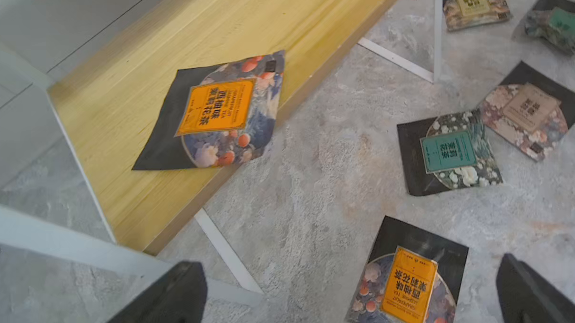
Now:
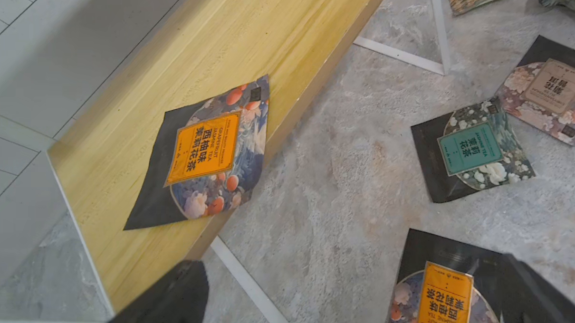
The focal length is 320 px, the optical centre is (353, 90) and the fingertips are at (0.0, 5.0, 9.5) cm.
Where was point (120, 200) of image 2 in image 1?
[128, 143]
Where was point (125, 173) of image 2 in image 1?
[132, 120]
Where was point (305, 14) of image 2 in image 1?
[324, 3]
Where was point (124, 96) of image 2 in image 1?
[133, 49]
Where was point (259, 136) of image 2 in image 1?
[272, 103]
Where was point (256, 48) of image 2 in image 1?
[272, 25]
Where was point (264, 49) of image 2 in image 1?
[280, 28]
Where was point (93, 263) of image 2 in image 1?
[95, 197]
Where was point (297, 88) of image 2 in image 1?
[311, 66]
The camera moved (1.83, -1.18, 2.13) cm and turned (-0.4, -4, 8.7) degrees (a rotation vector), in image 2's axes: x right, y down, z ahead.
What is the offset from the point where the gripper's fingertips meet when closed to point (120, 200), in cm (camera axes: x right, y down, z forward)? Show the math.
Match in image 1: (128, 143)
Lens distortion: small
With the camera's turn undone = (128, 143) rotated by (0.4, 4, -8.7) degrees = (170, 169)
Disparity in x = 170 - 120 = 50 px
Pixels from centre = 170 - 353 = -183 px
Depth = (focal length * move right - pixels from centre * move ahead) / disparity = (320 * 1.83 - (-183) * 2.13) / 50 = (585.6 - (-389.79)) / 50 = 975.39 / 50 = 19.5 cm
Right of the camera ~ -14.2 cm
Down from the camera ~ 6.2 cm
From the fingertips = (right, down, depth) - fingertips = (-14.2, 6.2, 19.5) - (0.0, 5.0, 9.5) = (-14.2, 1.2, 10.0) cm
Between the fingers? no
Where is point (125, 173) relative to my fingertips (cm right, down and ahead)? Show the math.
Match in image 1: (132, 120)
Lens distortion: small
With the camera's turn undone = (132, 120) rotated by (0.4, 4, -8.7) degrees = (170, 146)
Disparity in x = 170 - 125 = 45 px
Pixels from centre = 170 - 353 = -183 px
Depth = (focal length * move right - pixels from centre * move ahead) / disparity = (320 * 1.83 - (-183) * 2.13) / 45 = (585.6 - (-389.79)) / 45 = 975.39 / 45 = 21.7 cm
Right of the camera ~ -15.5 cm
Down from the camera ~ 5.2 cm
From the fingertips = (right, down, depth) - fingertips = (-15.5, 5.2, 21.7) - (0.0, 5.0, 9.5) = (-15.5, 0.2, 12.2) cm
Between the fingers? no
